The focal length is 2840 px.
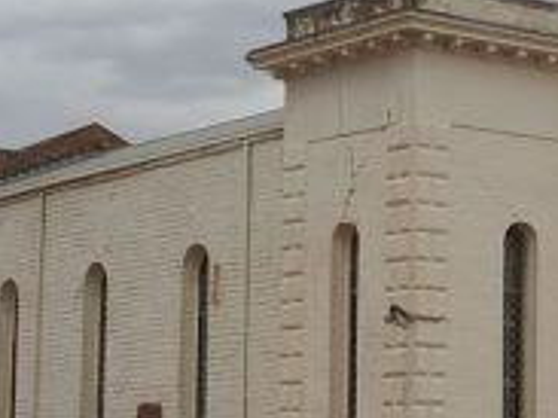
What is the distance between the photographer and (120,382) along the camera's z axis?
30.7m

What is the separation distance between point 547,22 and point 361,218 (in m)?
2.51

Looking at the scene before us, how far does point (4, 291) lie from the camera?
33509 mm

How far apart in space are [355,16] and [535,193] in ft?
7.71

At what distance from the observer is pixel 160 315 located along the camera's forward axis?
29861 millimetres

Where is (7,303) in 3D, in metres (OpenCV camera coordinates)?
(-3.17, 1.11, 33.50)

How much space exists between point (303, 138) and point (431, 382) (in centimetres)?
309

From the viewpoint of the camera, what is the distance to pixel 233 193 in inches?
1126

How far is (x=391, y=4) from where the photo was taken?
84.2 feet

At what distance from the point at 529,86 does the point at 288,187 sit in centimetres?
263

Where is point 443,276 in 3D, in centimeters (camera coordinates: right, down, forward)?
(149, 61, 2562)

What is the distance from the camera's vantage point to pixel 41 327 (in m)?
32.3

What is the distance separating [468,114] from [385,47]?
993mm

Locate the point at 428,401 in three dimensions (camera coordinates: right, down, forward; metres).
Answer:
(1.34, 1.72, 25.38)

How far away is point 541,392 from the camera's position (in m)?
26.2

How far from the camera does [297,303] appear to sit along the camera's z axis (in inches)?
1062

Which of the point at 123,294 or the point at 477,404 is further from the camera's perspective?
the point at 123,294

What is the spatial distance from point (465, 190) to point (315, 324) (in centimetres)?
205

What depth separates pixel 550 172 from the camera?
26.5 meters
